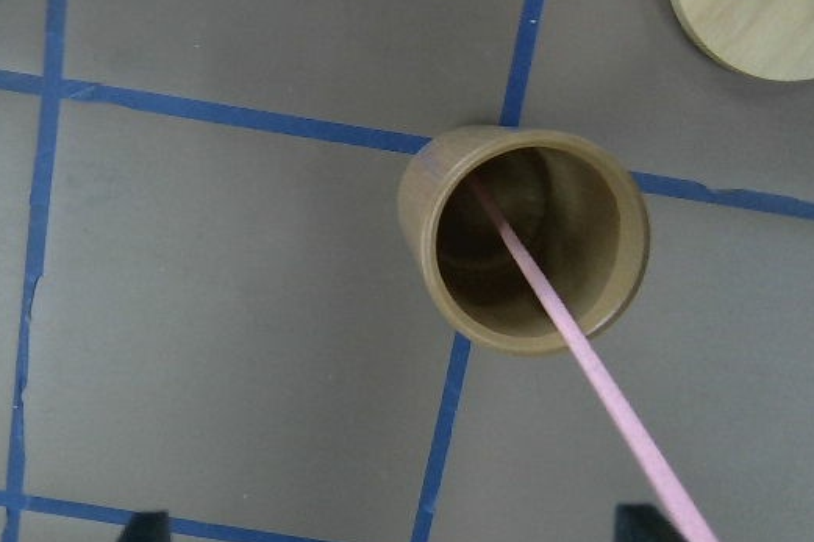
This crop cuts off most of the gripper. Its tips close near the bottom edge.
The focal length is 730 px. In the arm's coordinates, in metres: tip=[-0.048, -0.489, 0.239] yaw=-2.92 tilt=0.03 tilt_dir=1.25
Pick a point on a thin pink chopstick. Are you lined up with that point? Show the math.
Thin pink chopstick: pixel (581, 339)
Going straight down, the gripper lands at: (364, 307)
Offset right in the image ≈ 0.074 m
Offset up in the image ≈ 0.014 m, after correcting for the viewing angle (in raw pixels, the point is below the landing spot)
Image right, in the arm's axes = (cos(yaw), sin(yaw)) = (cos(-2.92), sin(-2.92)) = (-0.976, -0.220)
Image up, in the arm's axes = (-sin(yaw), cos(yaw)) = (0.220, -0.976)
Move = offset right × image right + offset up × image up = 0.074 × (-0.976, -0.220) + 0.014 × (0.220, -0.976) = (-0.069, -0.030) m
Target = tip + move = (-0.048, -0.489) + (-0.069, -0.030) = (-0.117, -0.519) m
Length of the move = √((-0.069)² + (-0.030)²) = 0.075 m
Lined up (within 0.02 m)? 0.075 ≥ 0.02, so no
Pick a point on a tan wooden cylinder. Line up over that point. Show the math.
Tan wooden cylinder: pixel (424, 221)
Going straight down, the gripper lands at: (364, 307)
Offset right in the image ≈ 0.020 m
Offset up in the image ≈ 0.057 m
Image right, in the arm's axes = (cos(yaw), sin(yaw)) = (cos(-2.92), sin(-2.92)) = (-0.976, -0.220)
Image up, in the arm's axes = (-sin(yaw), cos(yaw)) = (0.220, -0.976)
Move = offset right × image right + offset up × image up = 0.020 × (-0.976, -0.220) + 0.057 × (0.220, -0.976) = (-0.007, -0.060) m
Target = tip + move = (-0.048, -0.489) + (-0.007, -0.060) = (-0.055, -0.549) m
Length of the move = √((-0.007)² + (-0.060)²) = 0.060 m
Lined up already (within 0.02 m)? 0.060 ≥ 0.02, so no
